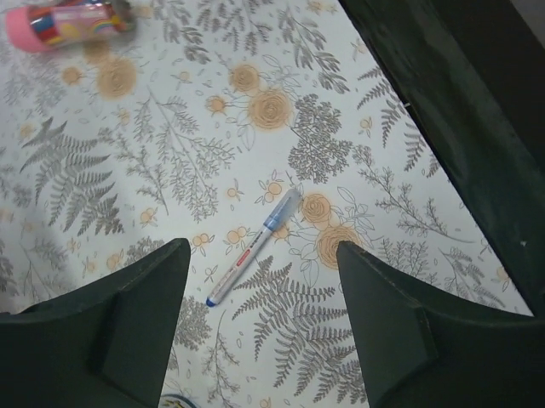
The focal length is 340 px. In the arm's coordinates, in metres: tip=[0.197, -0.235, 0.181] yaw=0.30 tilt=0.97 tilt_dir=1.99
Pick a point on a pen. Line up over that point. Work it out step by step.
Pen: at (253, 248)
Spot straight below the gripper: (296, 240)
Gap right in the picture ≈ -0.038 m
Gap up in the picture ≈ -0.008 m
Picture right, in the arm's axes = (cos(yaw), sin(yaw)) = (cos(0.30), sin(0.30)) = (0.955, 0.296)
Picture up, in the arm's axes = (-sin(yaw), cos(yaw)) = (-0.296, 0.955)
Move = gap right × picture right + gap up × picture up = -0.038 × (0.955, 0.296) + (-0.008) × (-0.296, 0.955) = (-0.034, -0.019) m
Goal = tip + move = (0.197, -0.235) + (-0.034, -0.019) = (0.163, -0.254) m
Distance to move = √((-0.034)² + (-0.019)²) = 0.039 m
Lined up to begin with (within 0.02 m)? 0.039 ≥ 0.02, so no
